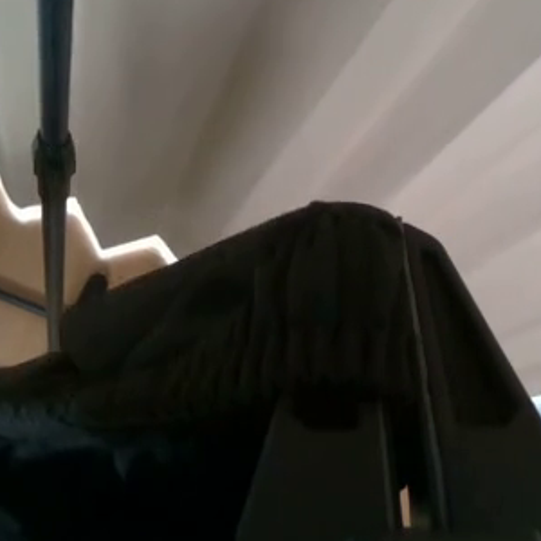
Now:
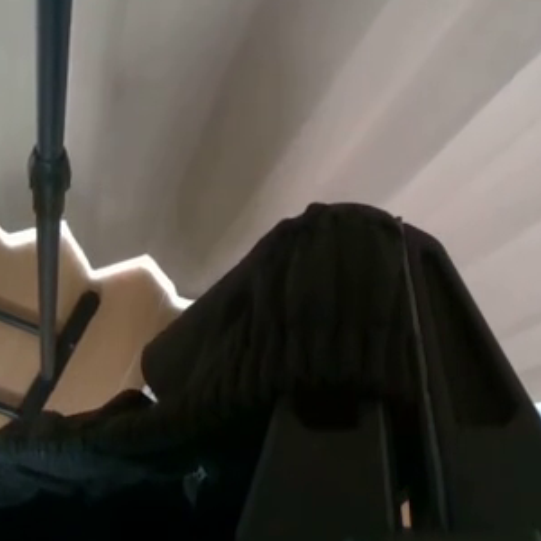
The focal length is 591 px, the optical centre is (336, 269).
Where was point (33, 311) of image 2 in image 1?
[40, 292]
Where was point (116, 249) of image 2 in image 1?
[126, 230]
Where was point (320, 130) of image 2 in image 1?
[333, 114]
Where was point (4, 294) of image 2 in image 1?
[12, 275]
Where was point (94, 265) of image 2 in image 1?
[104, 245]
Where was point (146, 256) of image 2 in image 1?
[156, 237]
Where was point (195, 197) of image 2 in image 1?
[205, 180]
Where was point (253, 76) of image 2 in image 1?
[265, 57]
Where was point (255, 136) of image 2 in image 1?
[266, 118]
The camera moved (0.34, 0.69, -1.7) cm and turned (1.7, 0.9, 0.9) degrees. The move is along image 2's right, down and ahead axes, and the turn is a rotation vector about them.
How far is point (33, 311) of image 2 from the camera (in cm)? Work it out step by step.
In image 1: (40, 292)
Lens distortion: small
Without the rotation = (40, 292) rotated by (-1.7, -0.9, -0.9) degrees = (28, 315)
Disparity in x = 28 - 33 = -5 px, too small to triangulate
Estimated depth: about 120.9 cm
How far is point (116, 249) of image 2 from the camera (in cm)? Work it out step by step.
In image 1: (126, 230)
Lens distortion: small
Without the rotation = (126, 230) rotated by (-1.7, -0.9, -0.9) degrees = (115, 251)
Disparity in y = 251 - 249 = 2 px, too small to triangulate
Estimated depth: about 124.5 cm
